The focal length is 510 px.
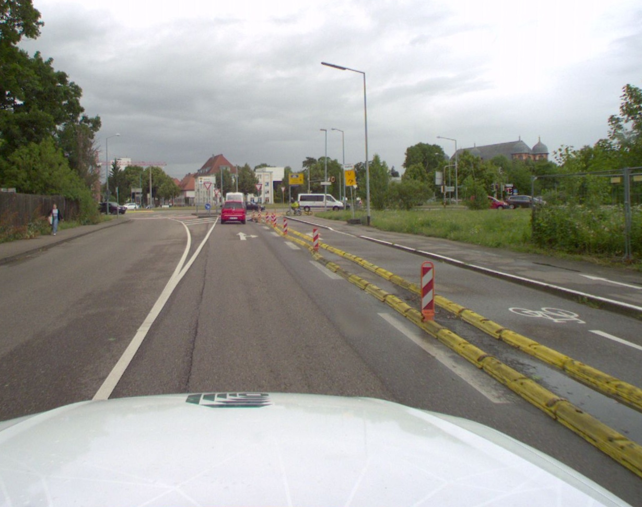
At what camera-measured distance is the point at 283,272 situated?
35.7 ft

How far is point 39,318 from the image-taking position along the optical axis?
20.8 ft

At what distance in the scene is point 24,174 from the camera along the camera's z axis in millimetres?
32331

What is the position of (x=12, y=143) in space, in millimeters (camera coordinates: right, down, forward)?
(-24214, -8367, 35148)

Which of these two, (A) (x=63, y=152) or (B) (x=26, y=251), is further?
(A) (x=63, y=152)

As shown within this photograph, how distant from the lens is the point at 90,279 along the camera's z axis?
9775 mm

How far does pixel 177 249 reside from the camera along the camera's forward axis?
15896mm

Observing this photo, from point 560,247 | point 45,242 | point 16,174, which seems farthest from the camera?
point 16,174

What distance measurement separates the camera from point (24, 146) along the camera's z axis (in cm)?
3650

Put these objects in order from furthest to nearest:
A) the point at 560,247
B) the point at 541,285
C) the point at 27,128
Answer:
the point at 27,128 > the point at 560,247 > the point at 541,285

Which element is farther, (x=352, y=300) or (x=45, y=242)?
(x=45, y=242)

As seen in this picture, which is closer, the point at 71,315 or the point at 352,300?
the point at 71,315

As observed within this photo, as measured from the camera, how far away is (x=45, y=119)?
34830mm

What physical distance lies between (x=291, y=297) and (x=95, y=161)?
40664mm

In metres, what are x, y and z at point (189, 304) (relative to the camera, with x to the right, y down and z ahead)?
(-1.98, 0.75, 7.31)

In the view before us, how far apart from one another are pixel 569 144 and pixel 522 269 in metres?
5.20

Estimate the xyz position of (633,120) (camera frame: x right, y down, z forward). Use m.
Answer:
(10.69, -4.77, 20.23)

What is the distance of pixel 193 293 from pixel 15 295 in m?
3.10

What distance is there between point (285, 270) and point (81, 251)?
8.78m

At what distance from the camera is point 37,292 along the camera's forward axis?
27.3ft

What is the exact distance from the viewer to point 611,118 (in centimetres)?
2075

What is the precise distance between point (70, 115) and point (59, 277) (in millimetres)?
42859

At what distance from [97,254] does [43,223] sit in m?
12.7
